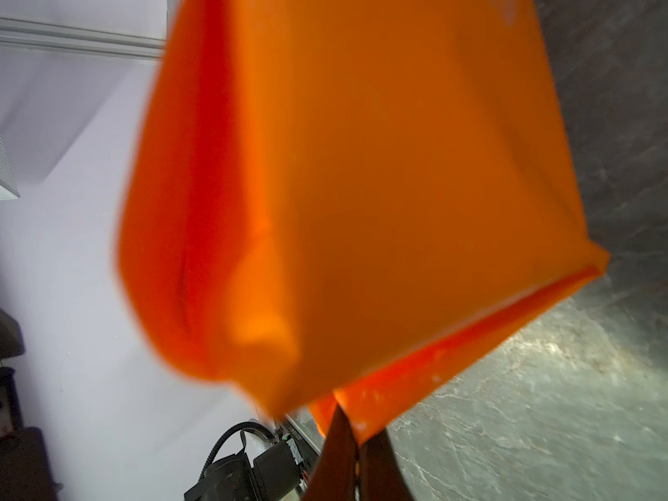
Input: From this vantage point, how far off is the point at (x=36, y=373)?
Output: Approx. 56.4cm
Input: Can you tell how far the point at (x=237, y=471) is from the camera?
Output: Approx. 38.5cm
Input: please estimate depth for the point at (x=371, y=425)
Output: Approx. 7.0cm
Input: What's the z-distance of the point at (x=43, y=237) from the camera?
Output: Approx. 57.8cm
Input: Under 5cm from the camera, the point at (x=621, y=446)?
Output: No
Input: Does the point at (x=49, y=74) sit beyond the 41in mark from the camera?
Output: No
